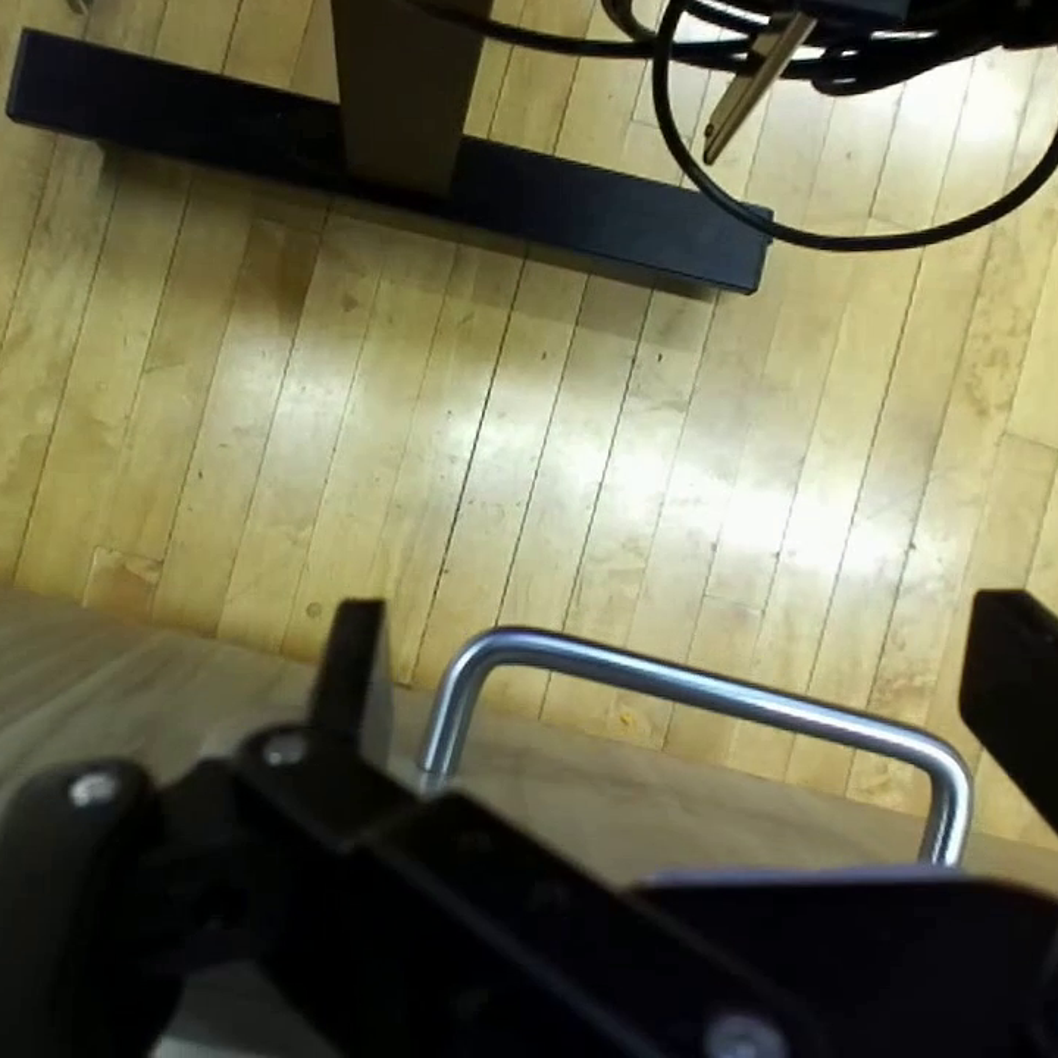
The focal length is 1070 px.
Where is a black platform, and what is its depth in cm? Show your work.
Location: (620, 225)
Edge pixels: (13, 74), (763, 261)
Apparent size = √((763 − 13)² + (261 − 74)²) = 773 px
Real size ≈ 61.3 cm
Depth = focal length × real size / apparent size = 1070 × 61.3 / 773 = 84.9 cm
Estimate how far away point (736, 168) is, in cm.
95.0
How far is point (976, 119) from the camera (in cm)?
96.9
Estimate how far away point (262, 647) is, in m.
0.924
